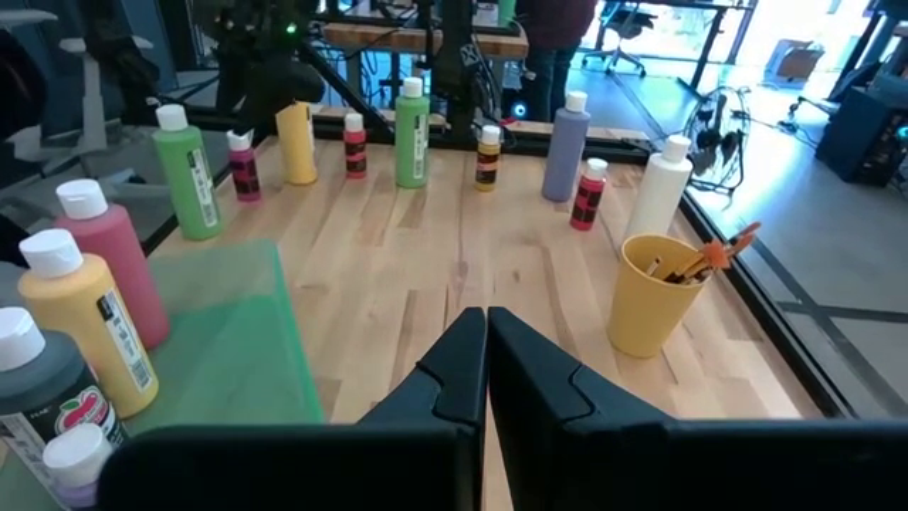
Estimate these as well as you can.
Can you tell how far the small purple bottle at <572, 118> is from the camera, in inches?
approximately 25.8 inches
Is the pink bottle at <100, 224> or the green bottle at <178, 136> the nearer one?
the pink bottle
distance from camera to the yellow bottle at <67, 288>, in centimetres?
approximately 30.2 centimetres
